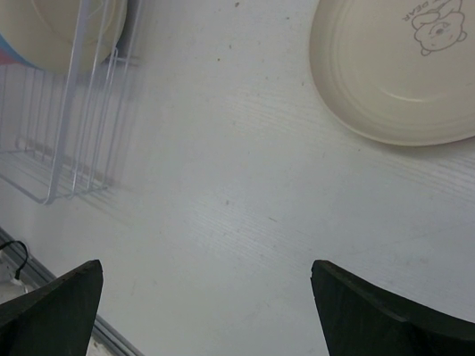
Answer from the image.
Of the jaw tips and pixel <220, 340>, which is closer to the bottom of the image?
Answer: pixel <220, 340>
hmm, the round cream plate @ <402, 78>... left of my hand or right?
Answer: right
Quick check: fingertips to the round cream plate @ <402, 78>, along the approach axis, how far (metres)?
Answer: 0.192m
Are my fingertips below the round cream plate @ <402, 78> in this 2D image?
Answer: yes
